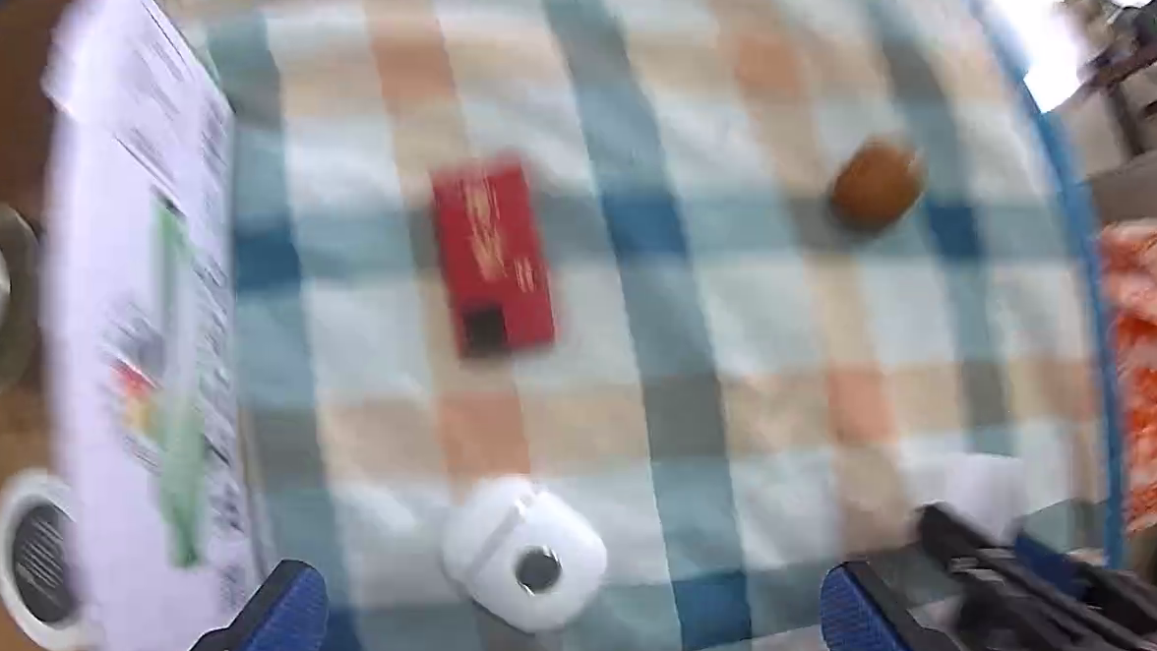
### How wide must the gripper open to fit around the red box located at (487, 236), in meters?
Roughly 0.034 meters

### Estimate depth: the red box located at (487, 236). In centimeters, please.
Roughly 20.2 centimeters

